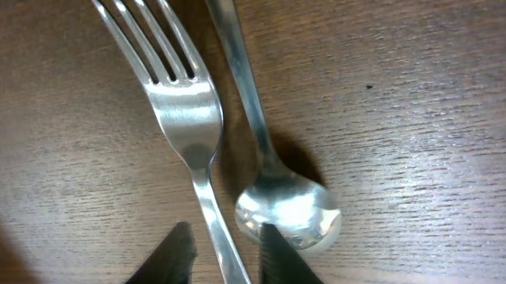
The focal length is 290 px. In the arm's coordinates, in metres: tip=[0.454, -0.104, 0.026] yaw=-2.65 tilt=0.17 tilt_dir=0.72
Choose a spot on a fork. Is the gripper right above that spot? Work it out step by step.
Fork: pixel (183, 96)
Going straight down, the gripper lands at: (237, 176)
Offset right in the image ≈ -0.018 m
Offset up in the image ≈ 0.038 m
Image right, in the arm's axes = (cos(yaw), sin(yaw)) = (cos(-2.65), sin(-2.65)) = (-0.882, -0.472)
Image up, in the arm's axes = (-sin(yaw), cos(yaw)) = (0.472, -0.882)
Move = offset right × image right + offset up × image up = -0.018 × (-0.882, -0.472) + 0.038 × (0.472, -0.882) = (0.034, -0.025) m
Target = tip + move = (0.454, -0.104) + (0.034, -0.025) = (0.488, -0.129) m
Distance to move = √(0.034² + (-0.025)²) = 0.042 m
Lined up (within 0.02 m)? 0.042 ≥ 0.02, so no
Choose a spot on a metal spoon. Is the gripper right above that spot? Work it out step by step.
Metal spoon: pixel (287, 201)
Going straight down, the gripper lands at: (237, 176)
Offset right in the image ≈ 0.021 m
Offset up in the image ≈ -0.003 m
Image right, in the arm's axes = (cos(yaw), sin(yaw)) = (cos(-2.65), sin(-2.65)) = (-0.882, -0.472)
Image up, in the arm's axes = (-sin(yaw), cos(yaw)) = (0.472, -0.882)
Move = offset right × image right + offset up × image up = 0.021 × (-0.882, -0.472) + (-0.003) × (0.472, -0.882) = (-0.020, -0.007) m
Target = tip + move = (0.454, -0.104) + (-0.020, -0.007) = (0.434, -0.111) m
Distance to move = √((-0.020)² + (-0.007)²) = 0.021 m
Lined up (within 0.02 m)? 0.021 ≥ 0.02, so no
